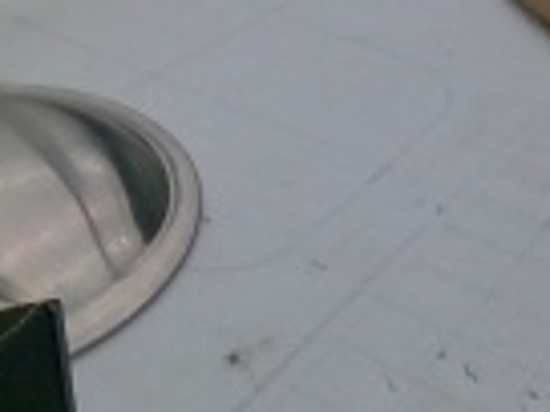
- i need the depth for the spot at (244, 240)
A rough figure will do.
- 10 in.
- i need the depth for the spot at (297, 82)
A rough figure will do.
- 13 in.
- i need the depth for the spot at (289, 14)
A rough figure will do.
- 15 in.
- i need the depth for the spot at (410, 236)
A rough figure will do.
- 10 in.
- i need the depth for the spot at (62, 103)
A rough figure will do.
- 12 in.
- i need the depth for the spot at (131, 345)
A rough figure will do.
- 9 in.
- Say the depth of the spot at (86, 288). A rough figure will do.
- 9 in.
